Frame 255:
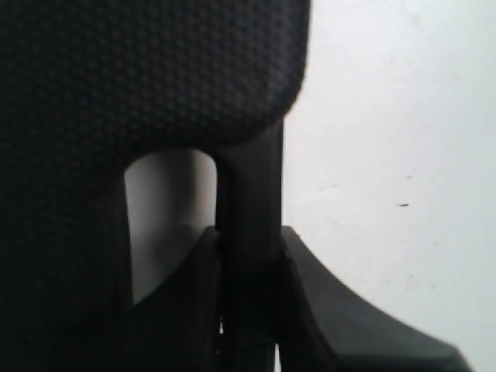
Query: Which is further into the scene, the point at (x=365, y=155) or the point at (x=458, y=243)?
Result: The point at (x=458, y=243).
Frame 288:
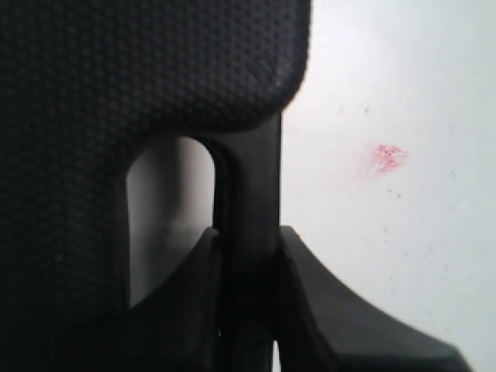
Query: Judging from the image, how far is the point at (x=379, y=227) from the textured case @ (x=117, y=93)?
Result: ~5.2 inches.
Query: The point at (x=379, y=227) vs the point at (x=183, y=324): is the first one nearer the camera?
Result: No.
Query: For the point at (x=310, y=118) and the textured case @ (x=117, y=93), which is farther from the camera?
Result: The point at (x=310, y=118).
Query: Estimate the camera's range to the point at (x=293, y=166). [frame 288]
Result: ~5.6 inches.
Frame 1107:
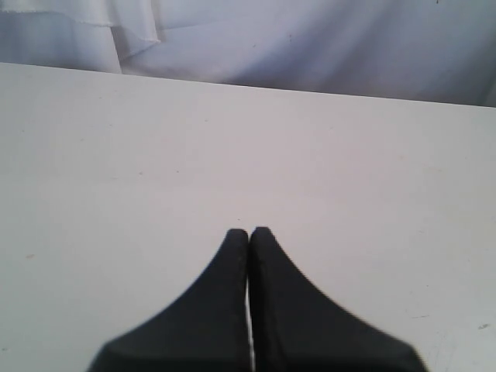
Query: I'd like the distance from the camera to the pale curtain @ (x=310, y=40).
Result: ~31.2 inches.
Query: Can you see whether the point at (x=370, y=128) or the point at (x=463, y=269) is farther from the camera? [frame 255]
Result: The point at (x=463, y=269).
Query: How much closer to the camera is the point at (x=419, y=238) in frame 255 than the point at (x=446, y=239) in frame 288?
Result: 1.0 inches.
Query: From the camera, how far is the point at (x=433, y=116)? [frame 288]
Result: ~6.4 inches.
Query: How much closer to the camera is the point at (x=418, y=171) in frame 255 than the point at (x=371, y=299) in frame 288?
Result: 1.0 inches.
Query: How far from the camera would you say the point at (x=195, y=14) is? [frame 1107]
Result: ~30.9 inches.
